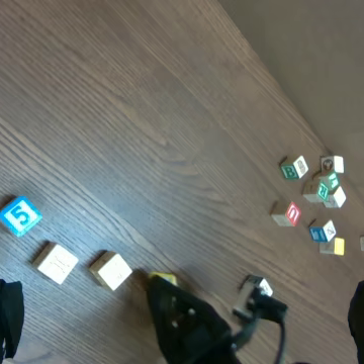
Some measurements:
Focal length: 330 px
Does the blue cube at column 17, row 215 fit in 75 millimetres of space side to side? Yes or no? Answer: Yes.
